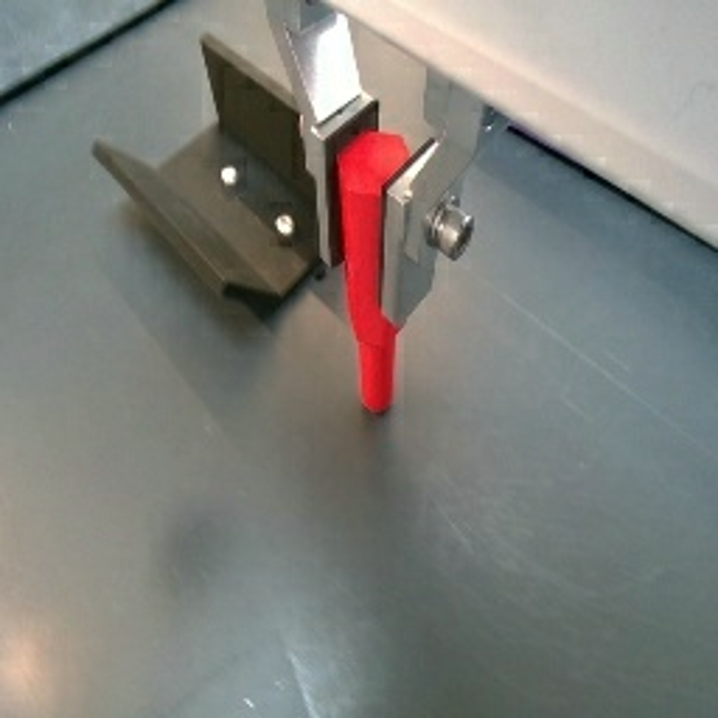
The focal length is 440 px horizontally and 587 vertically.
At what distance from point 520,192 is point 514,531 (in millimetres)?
158

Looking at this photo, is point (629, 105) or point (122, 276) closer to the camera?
point (629, 105)

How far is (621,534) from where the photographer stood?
0.178 meters

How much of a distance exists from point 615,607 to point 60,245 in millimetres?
318

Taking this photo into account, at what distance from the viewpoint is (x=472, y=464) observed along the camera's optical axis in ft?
0.635

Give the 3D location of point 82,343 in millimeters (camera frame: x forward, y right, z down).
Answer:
(230, -142, -6)

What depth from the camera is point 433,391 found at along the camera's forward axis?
0.210 metres

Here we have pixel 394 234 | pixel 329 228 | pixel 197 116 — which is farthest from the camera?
pixel 197 116

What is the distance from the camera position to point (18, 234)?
26.7 cm

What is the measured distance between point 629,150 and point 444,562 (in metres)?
0.141

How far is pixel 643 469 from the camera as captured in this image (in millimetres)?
189

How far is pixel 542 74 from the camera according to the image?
0.223ft

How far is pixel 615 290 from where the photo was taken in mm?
231

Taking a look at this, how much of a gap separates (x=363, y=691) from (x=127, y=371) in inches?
6.27

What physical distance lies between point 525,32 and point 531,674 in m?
0.160

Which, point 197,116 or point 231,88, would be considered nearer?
point 231,88

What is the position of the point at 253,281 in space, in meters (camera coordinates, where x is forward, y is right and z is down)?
(0.219, -0.049, -0.029)

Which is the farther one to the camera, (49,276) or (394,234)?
(49,276)

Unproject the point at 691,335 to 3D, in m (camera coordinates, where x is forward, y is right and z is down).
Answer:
(0.217, 0.170, -0.009)

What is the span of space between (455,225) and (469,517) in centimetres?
10.7

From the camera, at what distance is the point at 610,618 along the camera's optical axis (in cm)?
16.5

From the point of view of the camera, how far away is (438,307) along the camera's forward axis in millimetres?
231

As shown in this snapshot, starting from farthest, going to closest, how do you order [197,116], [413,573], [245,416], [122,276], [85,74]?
1. [85,74]
2. [197,116]
3. [122,276]
4. [245,416]
5. [413,573]
